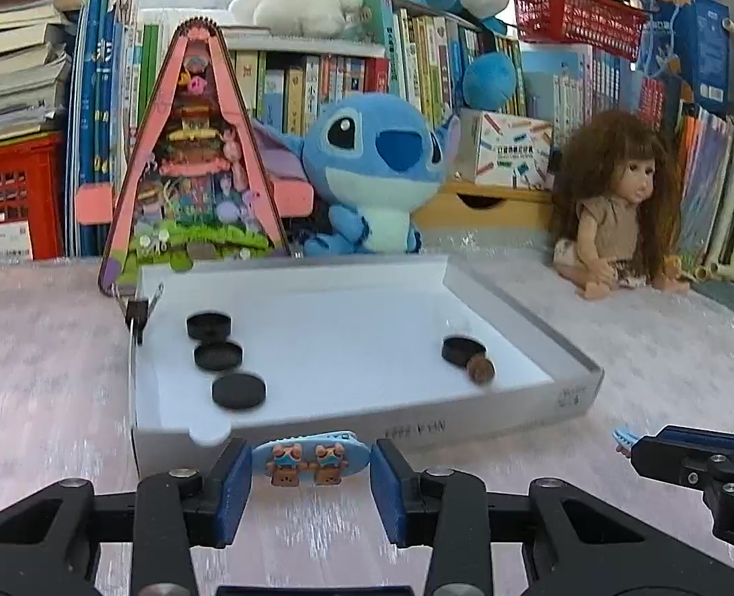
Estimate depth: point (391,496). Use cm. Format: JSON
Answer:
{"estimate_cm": 10.6}
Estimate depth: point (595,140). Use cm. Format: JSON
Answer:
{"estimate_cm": 55.5}
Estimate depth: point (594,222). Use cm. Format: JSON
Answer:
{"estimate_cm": 59.1}
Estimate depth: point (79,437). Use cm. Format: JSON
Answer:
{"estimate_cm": 24.0}
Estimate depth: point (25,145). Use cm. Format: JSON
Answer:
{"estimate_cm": 39.4}
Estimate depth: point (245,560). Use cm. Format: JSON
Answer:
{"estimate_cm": 19.3}
